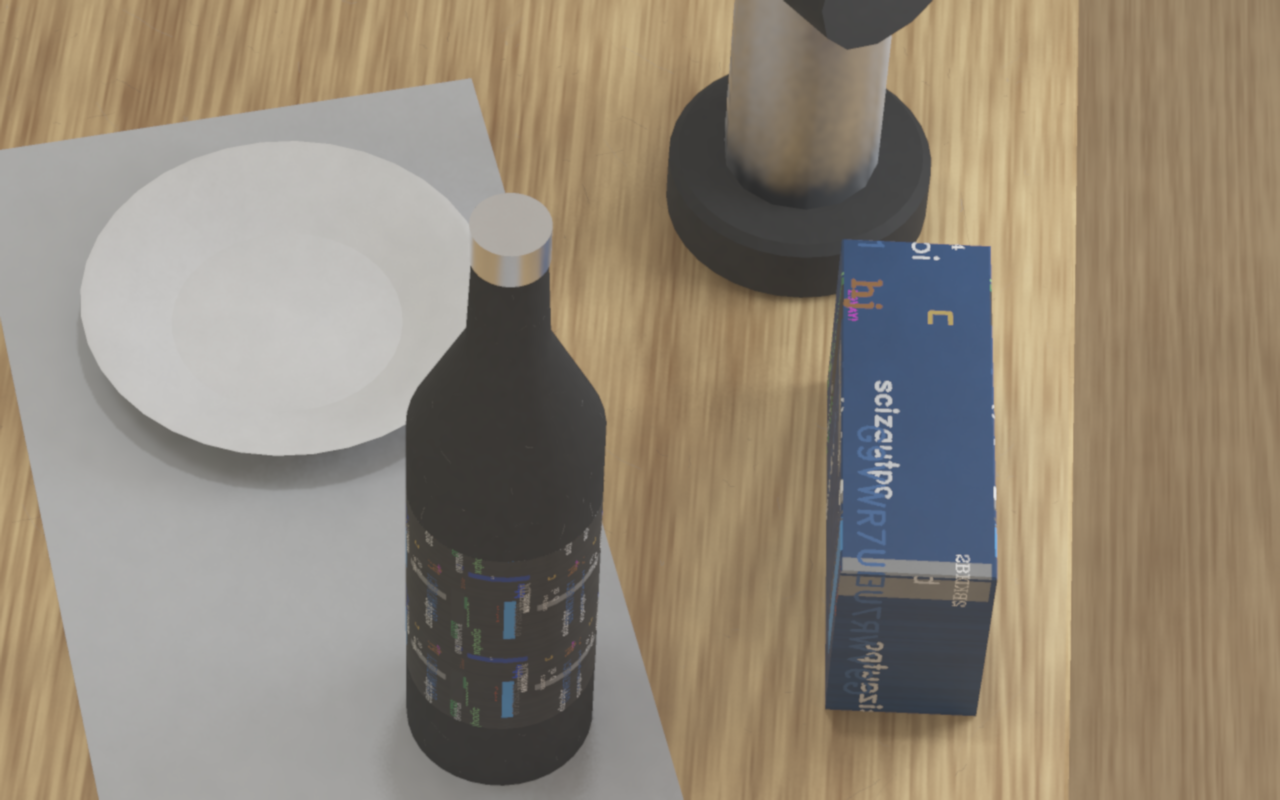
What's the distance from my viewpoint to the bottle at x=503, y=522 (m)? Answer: About 1.81 meters
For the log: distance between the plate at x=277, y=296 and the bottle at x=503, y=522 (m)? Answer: About 0.32 meters
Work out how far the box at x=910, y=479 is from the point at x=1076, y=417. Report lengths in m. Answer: About 0.96 meters
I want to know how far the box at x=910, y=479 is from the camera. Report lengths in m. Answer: About 1.93 meters
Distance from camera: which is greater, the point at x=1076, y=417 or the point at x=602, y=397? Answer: The point at x=1076, y=417
